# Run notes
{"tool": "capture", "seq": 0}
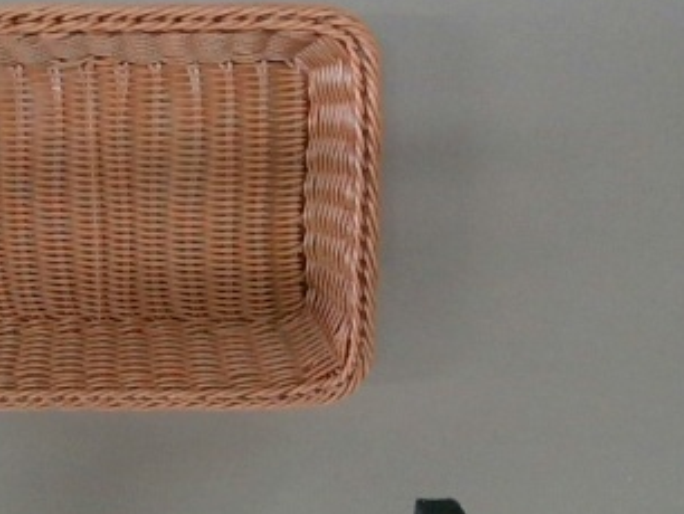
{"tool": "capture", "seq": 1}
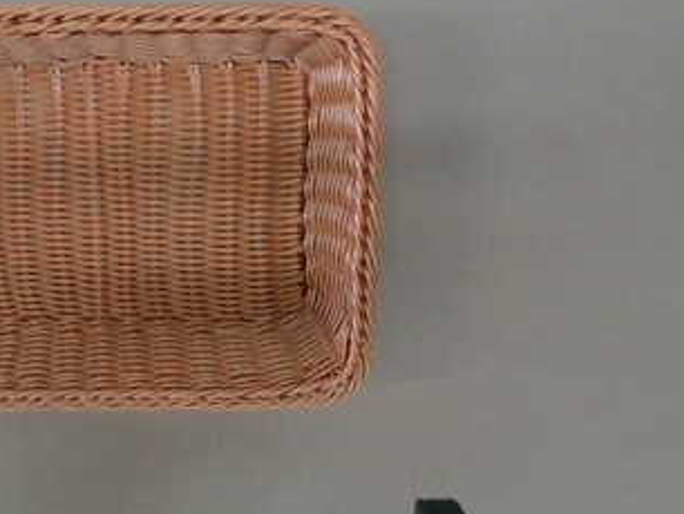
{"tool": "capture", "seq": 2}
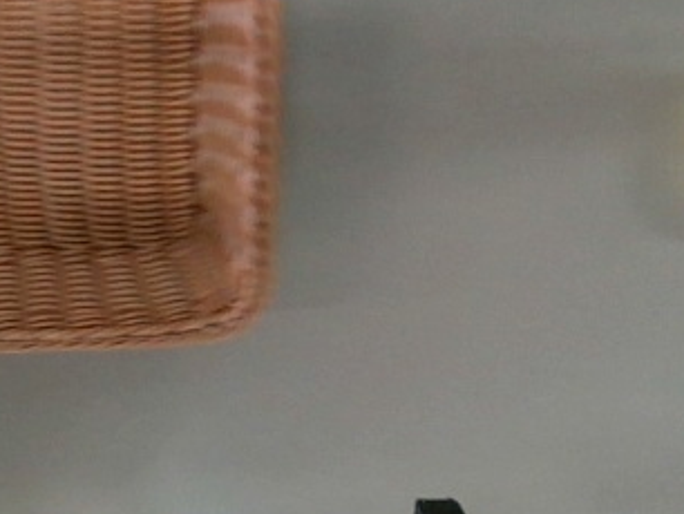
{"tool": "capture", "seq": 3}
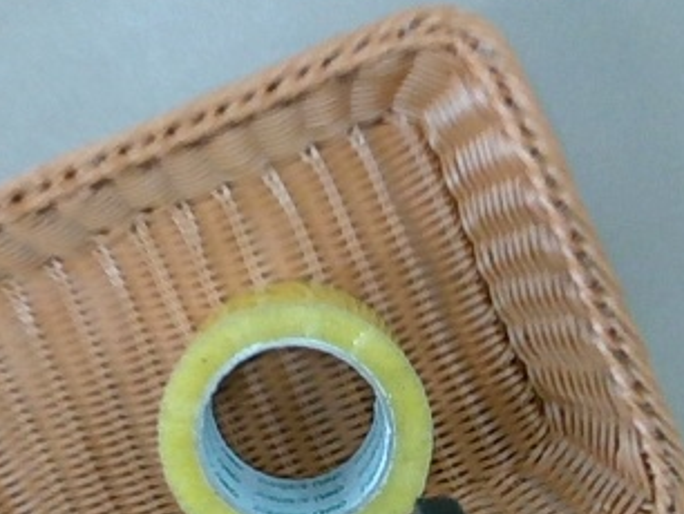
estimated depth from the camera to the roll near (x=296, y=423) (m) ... 0.414
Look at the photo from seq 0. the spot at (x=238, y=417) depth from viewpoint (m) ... 0.610
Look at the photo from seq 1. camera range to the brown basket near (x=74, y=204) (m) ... 0.541
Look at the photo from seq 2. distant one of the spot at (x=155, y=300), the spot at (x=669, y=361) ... spot at (x=669, y=361)
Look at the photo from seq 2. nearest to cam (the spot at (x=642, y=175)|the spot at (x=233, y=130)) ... spot at (x=233, y=130)
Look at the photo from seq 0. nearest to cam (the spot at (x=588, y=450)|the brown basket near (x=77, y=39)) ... brown basket near (x=77, y=39)
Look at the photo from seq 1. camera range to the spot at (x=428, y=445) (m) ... 0.639
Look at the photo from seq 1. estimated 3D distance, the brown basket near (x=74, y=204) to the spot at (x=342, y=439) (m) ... 0.250
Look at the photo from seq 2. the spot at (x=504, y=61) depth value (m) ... 0.518
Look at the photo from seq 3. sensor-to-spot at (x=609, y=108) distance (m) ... 0.410
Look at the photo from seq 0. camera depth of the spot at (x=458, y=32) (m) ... 0.545
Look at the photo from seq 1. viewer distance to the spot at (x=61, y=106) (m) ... 0.518
